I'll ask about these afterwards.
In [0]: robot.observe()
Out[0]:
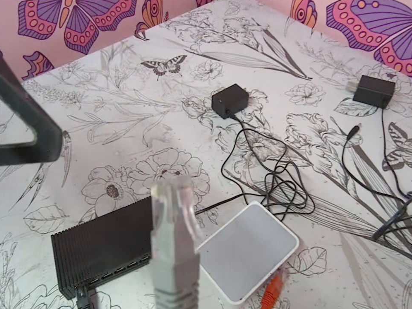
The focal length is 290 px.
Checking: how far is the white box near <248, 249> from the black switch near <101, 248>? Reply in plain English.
Around 6.3 inches.
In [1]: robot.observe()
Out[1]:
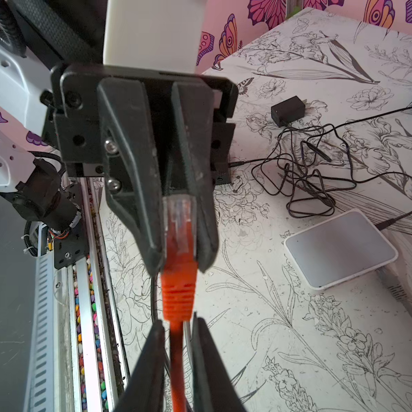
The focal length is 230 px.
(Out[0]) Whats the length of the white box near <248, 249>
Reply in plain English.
I'd say 4.0 inches.
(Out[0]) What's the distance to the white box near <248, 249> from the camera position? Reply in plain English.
The white box near <248, 249> sits about 12.3 inches away.
